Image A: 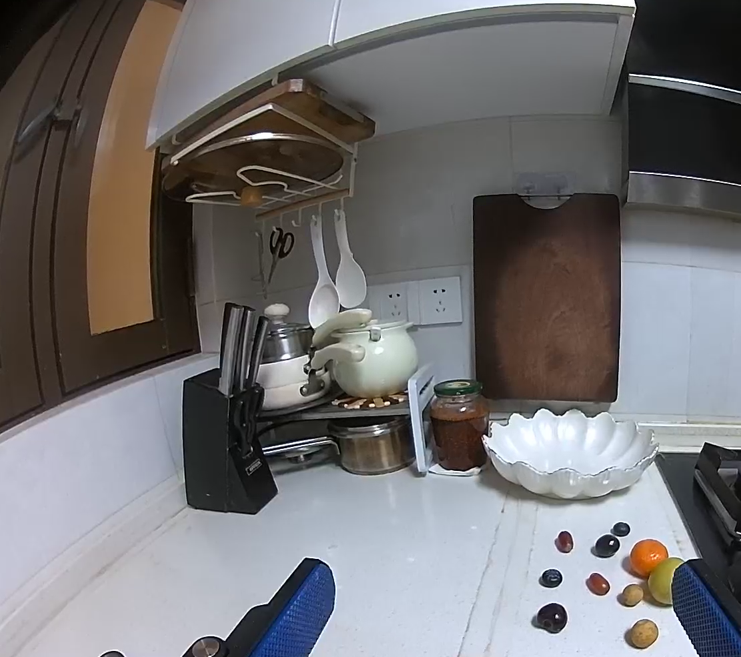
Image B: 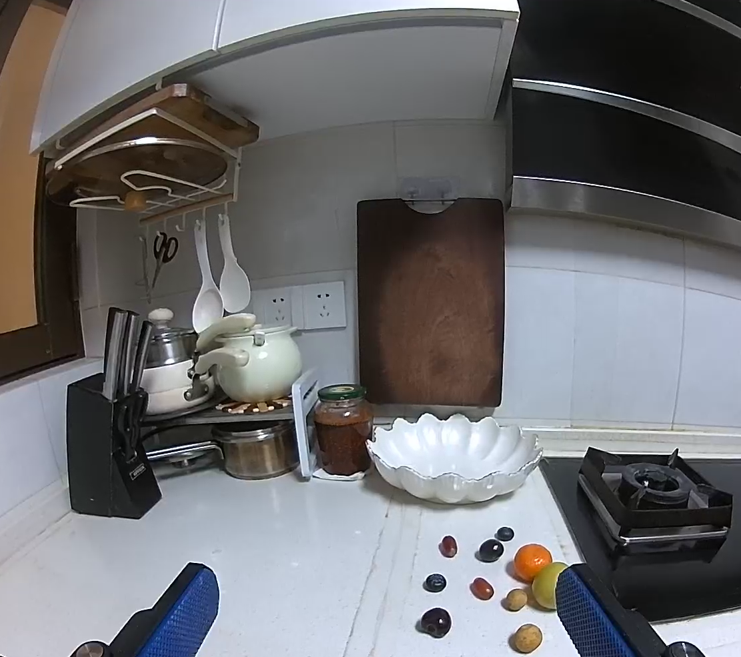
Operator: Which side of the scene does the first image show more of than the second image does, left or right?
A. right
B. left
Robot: B
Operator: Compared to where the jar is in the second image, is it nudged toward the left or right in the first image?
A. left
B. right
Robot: B
